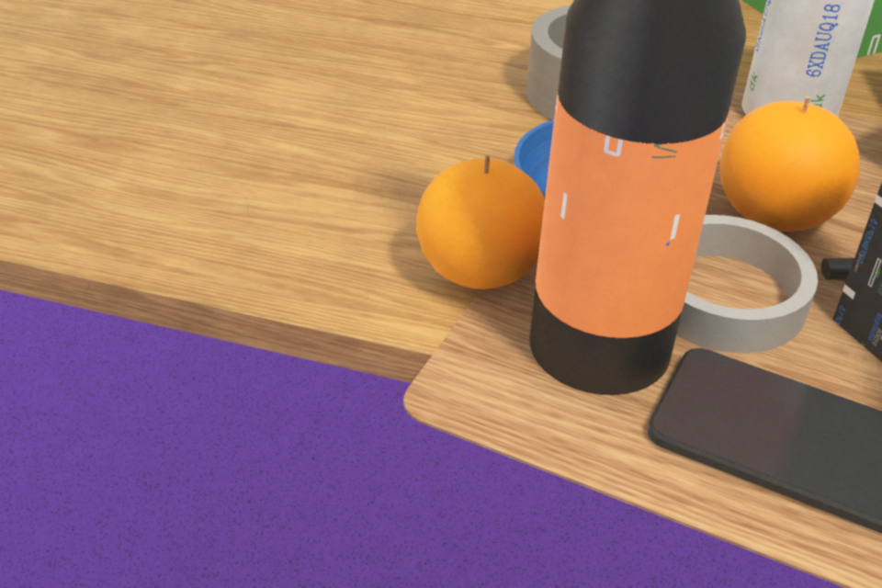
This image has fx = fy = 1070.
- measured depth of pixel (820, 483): 49.4 centimeters
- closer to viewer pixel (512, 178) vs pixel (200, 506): Pixel (512, 178)
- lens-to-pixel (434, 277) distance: 61.6 centimeters
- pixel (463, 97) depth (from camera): 77.4 centimeters
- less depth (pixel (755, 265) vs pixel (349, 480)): Pixel (755, 265)
